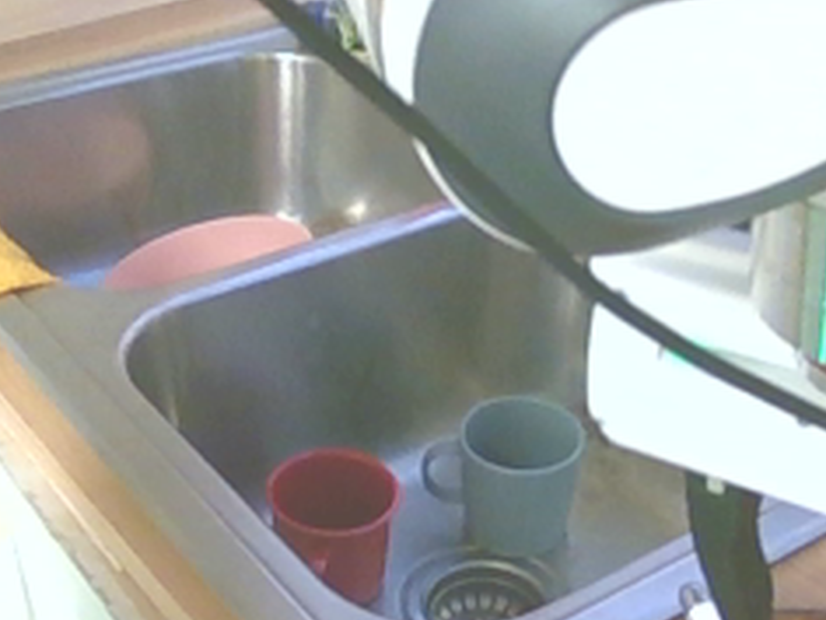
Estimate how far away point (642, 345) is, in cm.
44.0
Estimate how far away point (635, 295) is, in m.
0.429
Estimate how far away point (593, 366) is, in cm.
46.0
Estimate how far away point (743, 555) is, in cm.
47.6
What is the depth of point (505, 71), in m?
0.276
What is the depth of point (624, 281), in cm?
43.0
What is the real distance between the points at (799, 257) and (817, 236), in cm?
1.0
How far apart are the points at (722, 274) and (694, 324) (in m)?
0.018
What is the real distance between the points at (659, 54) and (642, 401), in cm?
19.5
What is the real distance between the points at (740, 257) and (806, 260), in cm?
6.2
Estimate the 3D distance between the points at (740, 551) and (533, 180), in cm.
22.7
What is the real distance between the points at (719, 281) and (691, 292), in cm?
1.0
